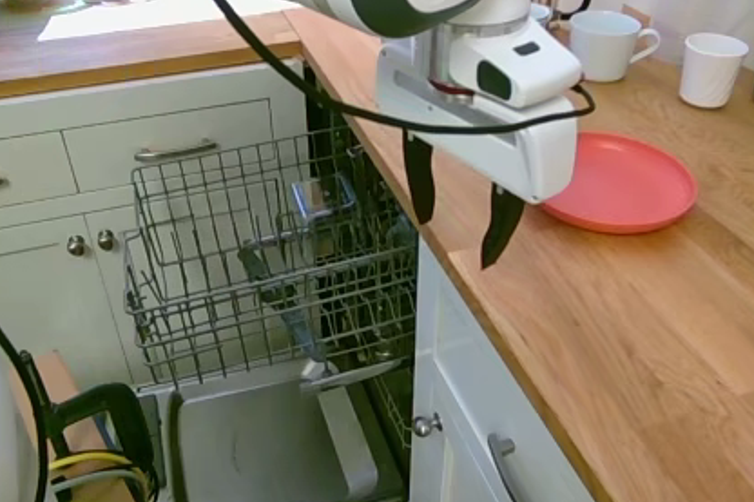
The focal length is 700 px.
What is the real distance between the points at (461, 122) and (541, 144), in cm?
8.4
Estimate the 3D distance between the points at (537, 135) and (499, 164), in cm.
5.5
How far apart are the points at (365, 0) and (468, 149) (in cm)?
18.8
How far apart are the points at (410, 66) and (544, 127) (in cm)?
14.2
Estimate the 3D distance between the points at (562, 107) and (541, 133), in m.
0.03
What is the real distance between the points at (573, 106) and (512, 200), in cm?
9.7
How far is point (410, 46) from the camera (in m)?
0.58
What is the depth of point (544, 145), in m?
0.49
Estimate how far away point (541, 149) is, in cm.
49.5
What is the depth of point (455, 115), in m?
0.56
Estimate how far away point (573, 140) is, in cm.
51.4
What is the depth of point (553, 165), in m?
0.51
